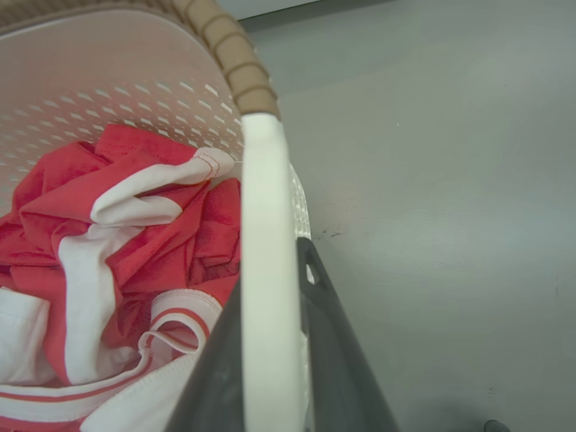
depth to the surface at (x=529, y=66) = 32.0 centimeters
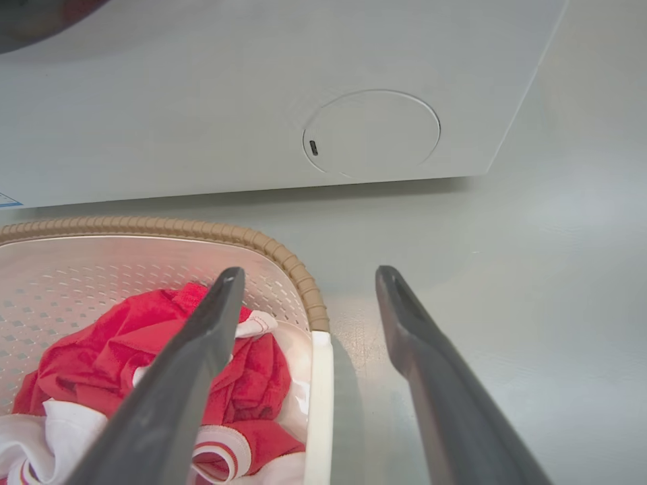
depth to the surface at (x=226, y=438) = 21.0 centimeters
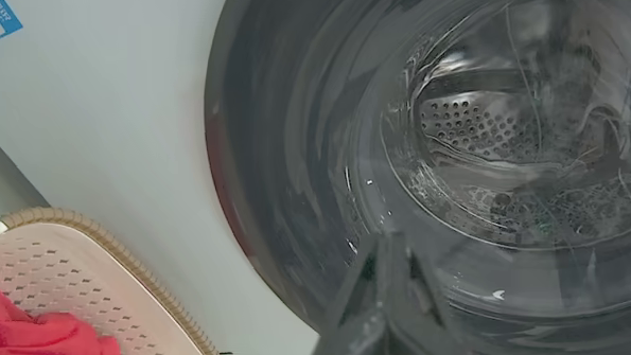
depth to the surface at (x=468, y=287) = 48.4 centimeters
